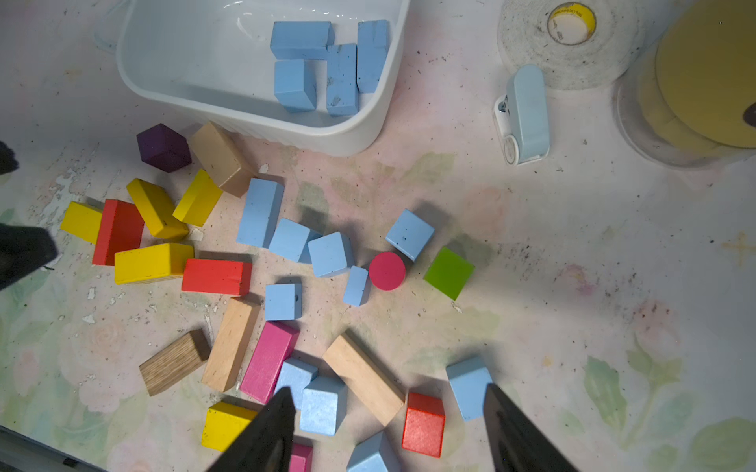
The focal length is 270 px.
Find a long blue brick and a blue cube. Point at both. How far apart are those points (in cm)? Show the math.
Long blue brick: pixel (266, 190), depth: about 25.6 cm
Blue cube: pixel (468, 374), depth: about 20.1 cm
Offset across the image: about 22.5 cm
Depth offset = 25.6 - 20.1 = 5.5 cm
Total distance = sqrt(offset across the image^2 + depth offset^2) = sqrt(22.5^2 + 5.5^2) = 23.2 cm
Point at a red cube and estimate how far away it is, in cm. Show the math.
Pixel: (426, 417)
Edge pixels: (405, 422), (443, 427)
Size in pixels = sqrt((443 - 405)^2 + (427 - 422)^2) = 38 px
Actual size: about 2.9 cm
Depth = focal length * actual size / size in pixels = 270 * 2.9 / 38 = 20.6 cm
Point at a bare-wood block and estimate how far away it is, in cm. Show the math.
Pixel: (177, 361)
Edge pixels: (165, 348), (185, 376)
Size in pixels = sqrt((185 - 165)^2 + (376 - 348)^2) = 34 px
Actual size: about 3.2 cm
Depth = focal length * actual size / size in pixels = 270 * 3.2 / 34 = 25.4 cm
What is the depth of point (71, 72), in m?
0.323
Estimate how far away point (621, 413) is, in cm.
21.1
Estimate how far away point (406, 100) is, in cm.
26.5
